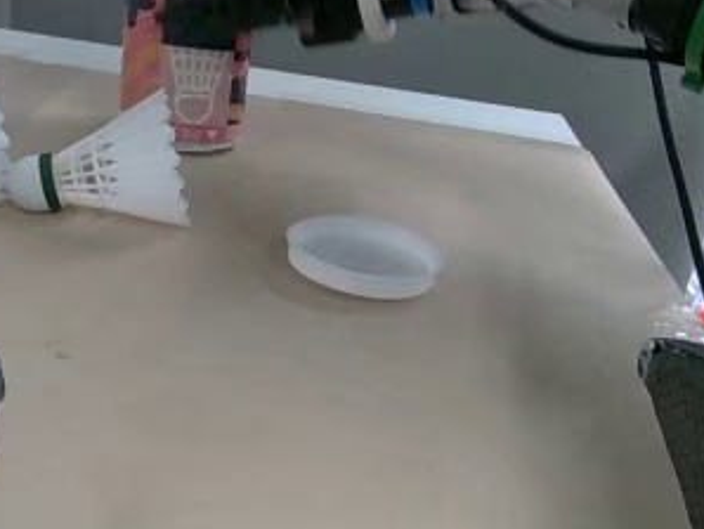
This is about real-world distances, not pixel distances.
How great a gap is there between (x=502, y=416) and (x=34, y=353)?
0.165 metres

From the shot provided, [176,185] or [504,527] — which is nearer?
[504,527]

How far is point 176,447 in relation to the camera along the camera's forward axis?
281 millimetres

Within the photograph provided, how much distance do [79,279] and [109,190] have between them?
0.063 metres

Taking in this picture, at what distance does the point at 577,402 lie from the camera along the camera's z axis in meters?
0.348

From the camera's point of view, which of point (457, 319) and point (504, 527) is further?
point (457, 319)

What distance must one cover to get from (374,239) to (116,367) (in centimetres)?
17.3

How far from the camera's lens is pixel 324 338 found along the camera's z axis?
1.192ft

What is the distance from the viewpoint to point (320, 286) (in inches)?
15.90

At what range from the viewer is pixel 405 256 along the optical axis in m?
0.443

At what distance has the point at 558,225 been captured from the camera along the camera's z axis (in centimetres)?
53.5

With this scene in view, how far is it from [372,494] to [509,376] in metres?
0.102

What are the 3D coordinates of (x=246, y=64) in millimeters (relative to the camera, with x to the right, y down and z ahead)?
(-61, -114, 533)

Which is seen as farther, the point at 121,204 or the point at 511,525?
the point at 121,204

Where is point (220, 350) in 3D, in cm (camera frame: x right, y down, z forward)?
(-4.9, 3.2, 34.0)

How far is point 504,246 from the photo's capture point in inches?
19.17

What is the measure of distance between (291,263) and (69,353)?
124mm

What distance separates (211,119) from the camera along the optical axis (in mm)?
530

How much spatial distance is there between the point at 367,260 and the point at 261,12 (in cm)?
14.9

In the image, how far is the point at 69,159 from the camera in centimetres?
41.5

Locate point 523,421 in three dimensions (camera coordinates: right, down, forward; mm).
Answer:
(59, 55, 329)
